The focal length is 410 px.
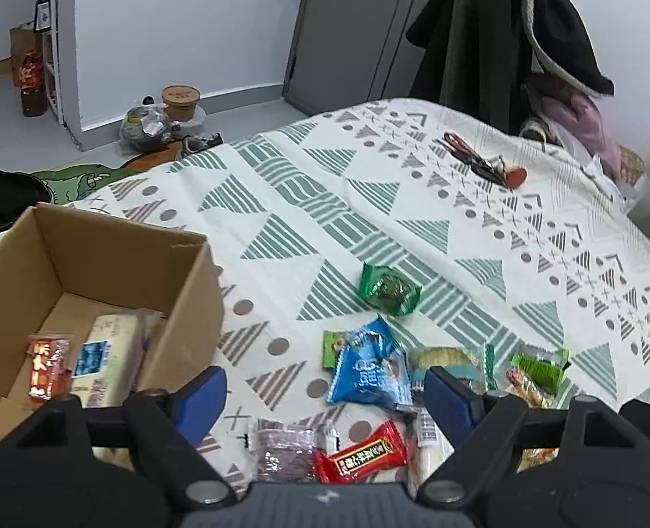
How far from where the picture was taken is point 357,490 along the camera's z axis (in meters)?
0.059

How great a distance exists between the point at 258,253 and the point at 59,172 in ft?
3.627

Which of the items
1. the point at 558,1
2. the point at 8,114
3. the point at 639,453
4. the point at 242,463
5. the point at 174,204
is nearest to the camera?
the point at 639,453

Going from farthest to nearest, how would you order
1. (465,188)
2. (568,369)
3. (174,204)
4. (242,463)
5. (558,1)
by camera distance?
(558,1)
(465,188)
(174,204)
(568,369)
(242,463)

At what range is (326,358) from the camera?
1.019 feet

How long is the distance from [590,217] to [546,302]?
0.940ft

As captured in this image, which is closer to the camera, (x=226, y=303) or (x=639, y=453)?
(x=639, y=453)

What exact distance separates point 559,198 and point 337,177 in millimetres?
395

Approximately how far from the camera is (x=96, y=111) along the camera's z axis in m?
1.162

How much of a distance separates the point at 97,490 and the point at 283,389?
9.76 inches

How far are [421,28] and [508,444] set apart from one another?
3.426ft

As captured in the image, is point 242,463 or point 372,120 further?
point 372,120

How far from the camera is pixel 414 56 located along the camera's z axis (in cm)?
124.1

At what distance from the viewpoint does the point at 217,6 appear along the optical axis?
1209mm

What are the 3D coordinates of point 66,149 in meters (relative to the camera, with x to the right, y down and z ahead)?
(-0.920, -0.413, 1.189)

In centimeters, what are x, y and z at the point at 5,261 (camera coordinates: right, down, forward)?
(-22.9, -0.3, 22.4)

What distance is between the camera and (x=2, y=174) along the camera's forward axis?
0.779m

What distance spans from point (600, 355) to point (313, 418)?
326mm

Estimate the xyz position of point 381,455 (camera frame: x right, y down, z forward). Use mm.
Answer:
(38, 128, 249)

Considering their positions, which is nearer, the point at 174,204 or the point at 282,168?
the point at 174,204

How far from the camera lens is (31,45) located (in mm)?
1186

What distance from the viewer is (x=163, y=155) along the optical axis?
122.5 centimetres

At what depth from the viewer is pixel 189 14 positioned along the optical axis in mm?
1159
